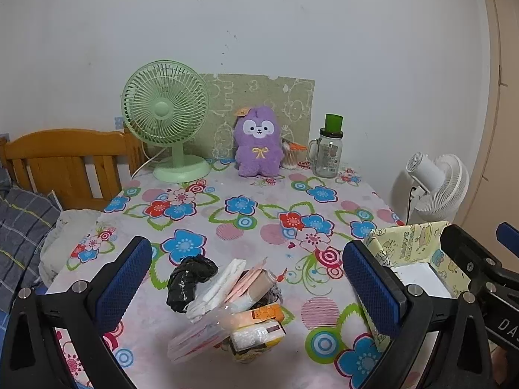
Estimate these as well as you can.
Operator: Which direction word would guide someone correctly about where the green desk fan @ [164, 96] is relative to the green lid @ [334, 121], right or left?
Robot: left
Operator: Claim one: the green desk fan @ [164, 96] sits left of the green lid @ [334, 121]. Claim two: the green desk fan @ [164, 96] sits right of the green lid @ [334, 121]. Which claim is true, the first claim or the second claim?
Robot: the first claim
